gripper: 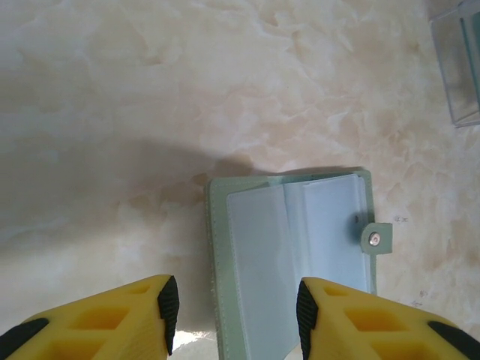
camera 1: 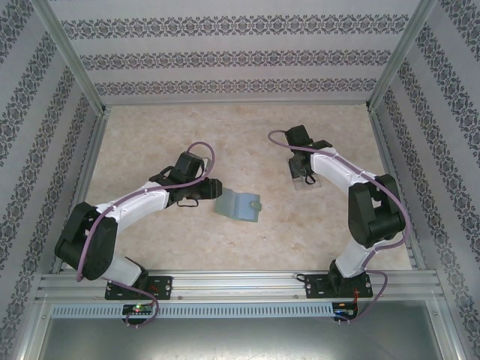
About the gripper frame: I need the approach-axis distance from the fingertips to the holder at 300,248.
3.2 inches.
